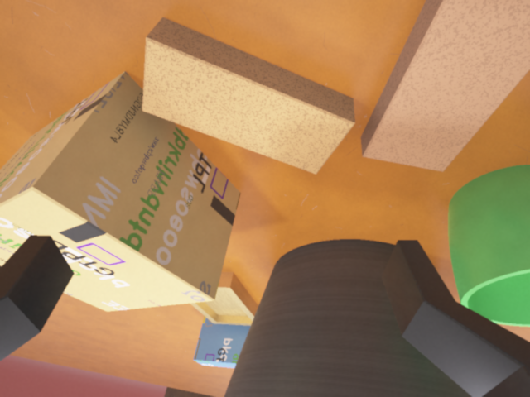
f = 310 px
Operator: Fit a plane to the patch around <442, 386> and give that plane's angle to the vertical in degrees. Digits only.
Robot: 12
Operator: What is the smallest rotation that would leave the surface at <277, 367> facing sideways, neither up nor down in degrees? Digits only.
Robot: 12
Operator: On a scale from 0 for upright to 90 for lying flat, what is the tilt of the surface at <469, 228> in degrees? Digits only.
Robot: 5
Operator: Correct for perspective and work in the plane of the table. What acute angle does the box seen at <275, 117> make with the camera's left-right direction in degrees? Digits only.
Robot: 20
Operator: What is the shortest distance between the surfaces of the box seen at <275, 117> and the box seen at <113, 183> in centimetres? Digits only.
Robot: 0.7
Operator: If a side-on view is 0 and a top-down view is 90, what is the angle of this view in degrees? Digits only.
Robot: 38
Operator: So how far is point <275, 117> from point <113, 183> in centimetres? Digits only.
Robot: 7.9
